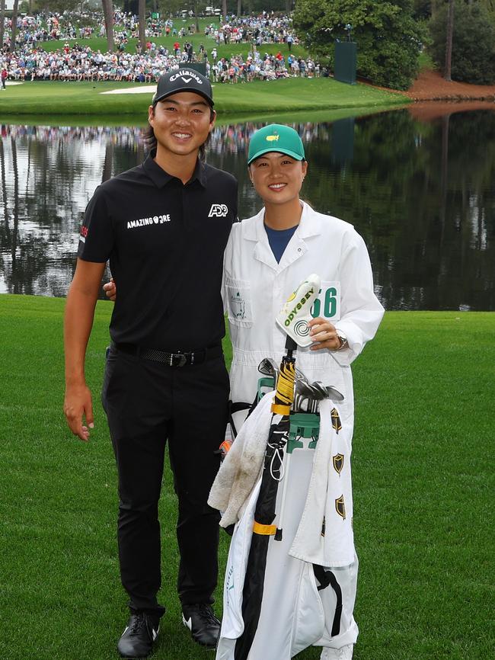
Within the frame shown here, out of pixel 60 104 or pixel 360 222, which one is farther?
pixel 60 104

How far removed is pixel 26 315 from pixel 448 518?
20.9 ft

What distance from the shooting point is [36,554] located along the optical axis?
443 centimetres

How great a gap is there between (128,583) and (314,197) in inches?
849

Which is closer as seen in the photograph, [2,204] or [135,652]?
[135,652]

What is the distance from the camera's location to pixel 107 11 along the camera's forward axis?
6712 centimetres

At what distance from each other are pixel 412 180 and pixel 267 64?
3980 cm

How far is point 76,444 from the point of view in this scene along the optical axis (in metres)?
5.90

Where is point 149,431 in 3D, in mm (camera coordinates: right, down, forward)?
(-373, 387, 3531)

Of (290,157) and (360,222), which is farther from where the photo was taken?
(360,222)

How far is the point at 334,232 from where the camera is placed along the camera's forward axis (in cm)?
334

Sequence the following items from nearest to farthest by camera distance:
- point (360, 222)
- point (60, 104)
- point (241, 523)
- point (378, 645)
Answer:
point (241, 523), point (378, 645), point (360, 222), point (60, 104)

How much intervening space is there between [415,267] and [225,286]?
1409cm

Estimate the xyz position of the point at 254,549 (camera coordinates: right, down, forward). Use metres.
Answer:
(0.02, 0.73, 3.10)

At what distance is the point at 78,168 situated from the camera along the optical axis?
27.8 metres

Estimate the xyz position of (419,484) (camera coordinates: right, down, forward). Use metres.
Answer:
(0.99, 0.89, 5.35)

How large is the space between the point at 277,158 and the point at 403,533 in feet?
7.43

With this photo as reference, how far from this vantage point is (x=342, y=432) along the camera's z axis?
3.23 metres

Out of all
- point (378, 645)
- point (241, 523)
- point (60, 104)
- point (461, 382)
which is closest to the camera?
point (241, 523)

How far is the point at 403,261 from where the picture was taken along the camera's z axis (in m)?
17.8

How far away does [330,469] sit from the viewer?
10.3 ft

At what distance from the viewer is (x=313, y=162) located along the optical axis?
31875 millimetres

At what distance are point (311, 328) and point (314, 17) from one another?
6935cm
